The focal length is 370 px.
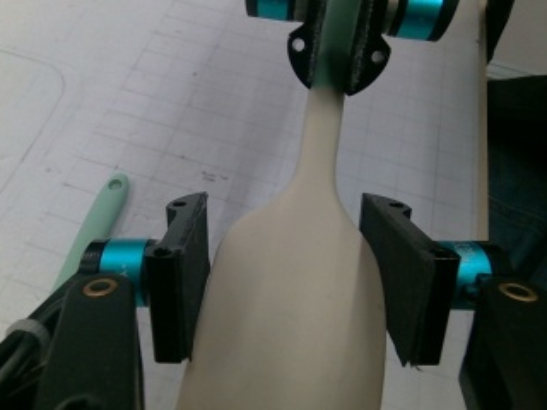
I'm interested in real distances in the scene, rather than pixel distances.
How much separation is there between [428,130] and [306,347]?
0.224 meters

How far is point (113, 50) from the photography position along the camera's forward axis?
10.07 inches

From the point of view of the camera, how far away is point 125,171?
216 millimetres

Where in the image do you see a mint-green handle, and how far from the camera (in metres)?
[101,221], 0.195 metres

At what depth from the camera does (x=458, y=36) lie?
11.92 inches

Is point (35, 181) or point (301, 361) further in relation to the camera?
point (35, 181)

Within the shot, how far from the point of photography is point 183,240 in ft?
0.245

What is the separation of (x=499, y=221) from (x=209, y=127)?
0.253m

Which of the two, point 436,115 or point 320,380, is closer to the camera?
point 320,380

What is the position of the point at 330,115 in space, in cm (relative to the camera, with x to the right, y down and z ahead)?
(1.6, -2.6, 10.7)

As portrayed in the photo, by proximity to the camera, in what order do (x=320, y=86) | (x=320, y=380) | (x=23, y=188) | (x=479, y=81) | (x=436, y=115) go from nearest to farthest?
(x=320, y=380) → (x=320, y=86) → (x=23, y=188) → (x=436, y=115) → (x=479, y=81)

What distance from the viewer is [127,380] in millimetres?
45

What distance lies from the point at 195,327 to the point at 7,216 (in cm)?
17.7

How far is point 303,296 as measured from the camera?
7.3 centimetres

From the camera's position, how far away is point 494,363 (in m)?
0.063

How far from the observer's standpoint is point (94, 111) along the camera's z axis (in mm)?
232

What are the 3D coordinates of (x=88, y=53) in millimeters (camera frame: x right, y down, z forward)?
(-132, -108, 252)
